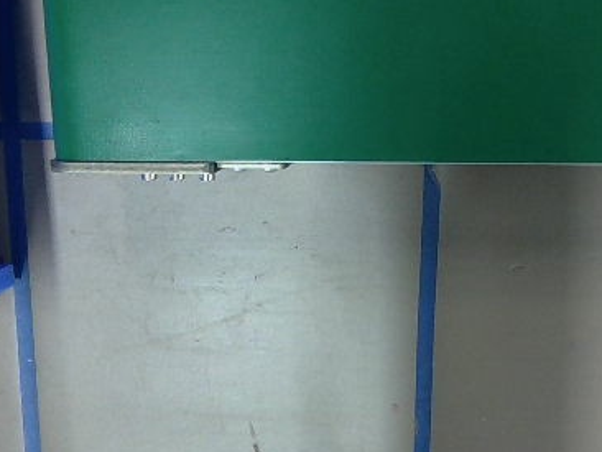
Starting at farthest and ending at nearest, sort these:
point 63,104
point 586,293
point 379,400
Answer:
point 379,400 > point 586,293 > point 63,104

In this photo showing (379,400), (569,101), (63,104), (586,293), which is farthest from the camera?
(379,400)

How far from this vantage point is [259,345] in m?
0.478

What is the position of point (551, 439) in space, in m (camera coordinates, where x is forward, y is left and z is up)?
(0.469, -0.157, -0.135)

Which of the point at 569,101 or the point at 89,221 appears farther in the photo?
the point at 89,221

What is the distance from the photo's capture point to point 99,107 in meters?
0.388

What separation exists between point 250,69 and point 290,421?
0.229m

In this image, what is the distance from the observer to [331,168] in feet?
1.472

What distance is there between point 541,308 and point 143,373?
248 mm

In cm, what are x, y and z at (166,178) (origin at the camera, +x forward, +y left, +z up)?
(46.2, 7.7, 2.8)

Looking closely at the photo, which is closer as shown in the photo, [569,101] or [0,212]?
[569,101]

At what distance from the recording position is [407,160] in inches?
14.65

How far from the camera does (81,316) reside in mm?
488

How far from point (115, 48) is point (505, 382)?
293mm

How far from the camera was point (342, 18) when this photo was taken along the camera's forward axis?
0.364 meters

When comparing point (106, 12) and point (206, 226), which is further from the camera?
point (206, 226)

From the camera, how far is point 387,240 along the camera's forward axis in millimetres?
453

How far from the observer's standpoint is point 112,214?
47.0 centimetres

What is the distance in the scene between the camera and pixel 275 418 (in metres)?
0.488

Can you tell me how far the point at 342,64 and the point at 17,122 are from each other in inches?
8.13

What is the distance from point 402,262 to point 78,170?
186mm

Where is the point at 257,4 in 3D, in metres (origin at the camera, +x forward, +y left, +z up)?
(0.367, 0.020, 0.105)

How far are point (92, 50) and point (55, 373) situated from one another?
21.8cm
